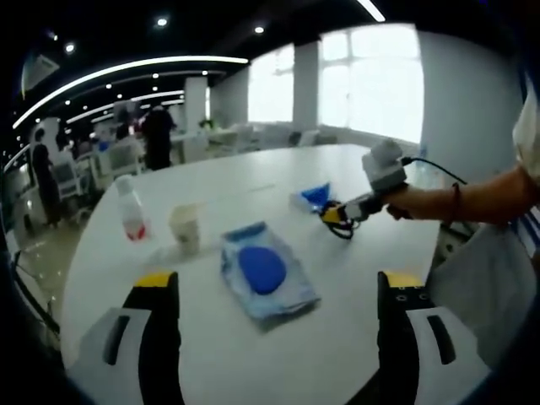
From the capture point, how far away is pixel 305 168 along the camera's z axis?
88.7cm

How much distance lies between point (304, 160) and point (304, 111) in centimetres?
233.6

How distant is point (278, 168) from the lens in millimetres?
878

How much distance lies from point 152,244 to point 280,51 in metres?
4.117

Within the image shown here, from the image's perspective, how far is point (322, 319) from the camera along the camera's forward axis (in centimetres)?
20.5

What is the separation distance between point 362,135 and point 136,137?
3.209 m

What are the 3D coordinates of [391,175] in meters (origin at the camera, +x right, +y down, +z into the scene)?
(0.176, -0.033, 0.235)

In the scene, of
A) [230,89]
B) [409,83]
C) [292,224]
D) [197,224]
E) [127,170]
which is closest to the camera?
[197,224]

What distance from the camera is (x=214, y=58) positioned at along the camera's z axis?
300.2 centimetres

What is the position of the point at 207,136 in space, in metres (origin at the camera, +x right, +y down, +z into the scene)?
(-1.270, -1.113, 2.951)

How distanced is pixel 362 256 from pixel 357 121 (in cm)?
251.0

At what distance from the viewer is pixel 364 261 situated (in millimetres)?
309

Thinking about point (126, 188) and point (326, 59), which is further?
point (326, 59)

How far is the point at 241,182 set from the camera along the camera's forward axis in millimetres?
685

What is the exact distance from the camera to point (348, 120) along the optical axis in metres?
2.381

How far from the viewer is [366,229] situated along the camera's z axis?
0.408m

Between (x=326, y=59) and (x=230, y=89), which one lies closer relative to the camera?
(x=326, y=59)

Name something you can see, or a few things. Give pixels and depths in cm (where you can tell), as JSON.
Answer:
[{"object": "cable", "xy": [435, 166]}, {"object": "paper cup", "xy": [186, 228], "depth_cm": 29.0}, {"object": "red label band", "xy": [139, 233]}, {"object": "small blue pouch", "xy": [313, 196], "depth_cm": 51.9}, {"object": "desk", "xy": [371, 278], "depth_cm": 26.5}]
